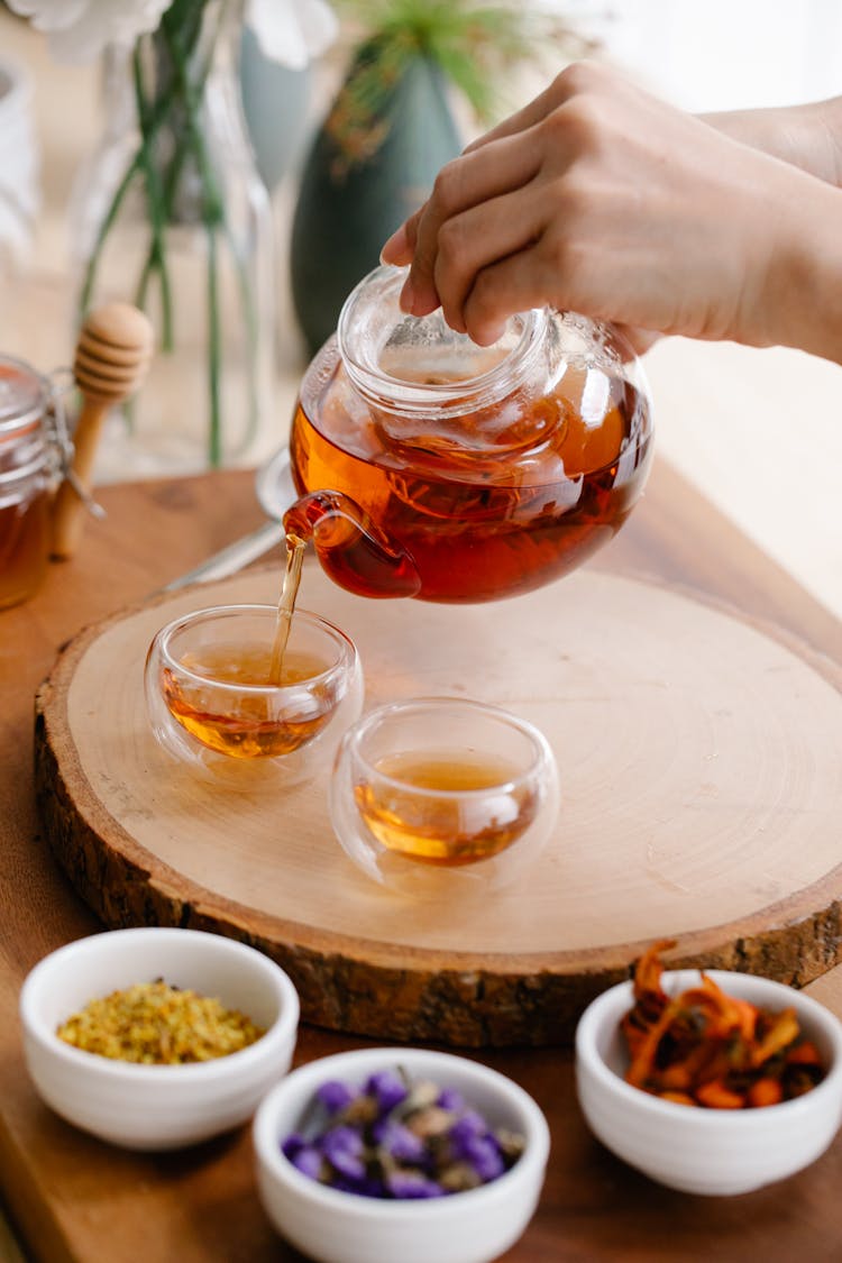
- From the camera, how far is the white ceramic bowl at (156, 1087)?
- 26.3 inches.
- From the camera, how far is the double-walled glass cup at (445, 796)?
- 28.9 inches.
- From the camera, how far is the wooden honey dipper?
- 38.5 inches.
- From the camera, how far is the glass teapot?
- 31.5 inches.
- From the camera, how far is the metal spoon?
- 39.7 inches.
